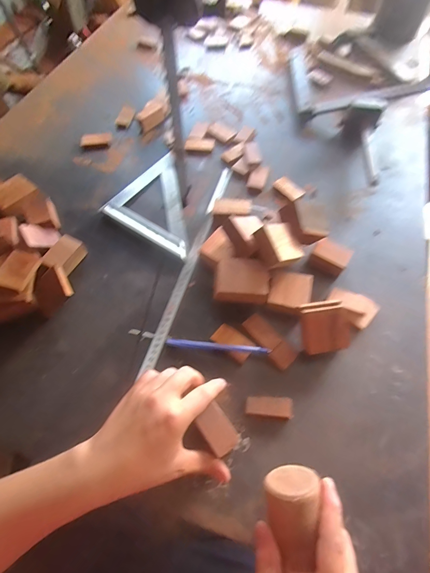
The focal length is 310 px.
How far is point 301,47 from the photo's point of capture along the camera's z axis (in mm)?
820

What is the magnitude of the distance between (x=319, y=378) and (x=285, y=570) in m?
0.20

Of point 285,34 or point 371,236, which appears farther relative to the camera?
point 285,34

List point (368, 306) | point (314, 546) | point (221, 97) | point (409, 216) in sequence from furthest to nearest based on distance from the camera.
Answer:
1. point (221, 97)
2. point (409, 216)
3. point (368, 306)
4. point (314, 546)

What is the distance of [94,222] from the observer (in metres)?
0.54

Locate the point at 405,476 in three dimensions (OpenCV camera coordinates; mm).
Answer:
(215, 214, 353)

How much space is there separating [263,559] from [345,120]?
0.72 metres

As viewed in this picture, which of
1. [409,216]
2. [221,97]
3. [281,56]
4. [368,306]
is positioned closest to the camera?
[368,306]

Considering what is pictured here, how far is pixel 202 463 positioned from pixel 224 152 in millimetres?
536

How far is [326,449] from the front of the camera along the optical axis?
0.37 meters

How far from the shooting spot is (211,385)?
1.142 ft

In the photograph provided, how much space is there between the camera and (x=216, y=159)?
2.004ft

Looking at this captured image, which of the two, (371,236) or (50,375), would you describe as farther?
(371,236)

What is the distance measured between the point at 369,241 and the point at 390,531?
0.39 metres

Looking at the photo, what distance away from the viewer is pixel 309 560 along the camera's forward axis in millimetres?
258

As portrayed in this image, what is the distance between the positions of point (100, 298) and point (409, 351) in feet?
1.47

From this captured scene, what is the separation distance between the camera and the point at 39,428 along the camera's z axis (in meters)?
0.39

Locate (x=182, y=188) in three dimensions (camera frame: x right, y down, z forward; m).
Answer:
(-0.060, -0.179, 0.573)

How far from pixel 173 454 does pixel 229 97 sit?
0.73m

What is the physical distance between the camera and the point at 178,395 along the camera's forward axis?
1.045 feet

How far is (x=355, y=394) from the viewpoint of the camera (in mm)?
402

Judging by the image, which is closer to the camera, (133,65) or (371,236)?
(371,236)

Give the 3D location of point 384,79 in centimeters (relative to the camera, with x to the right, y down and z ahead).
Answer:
(40.3, -49.3, 74.5)
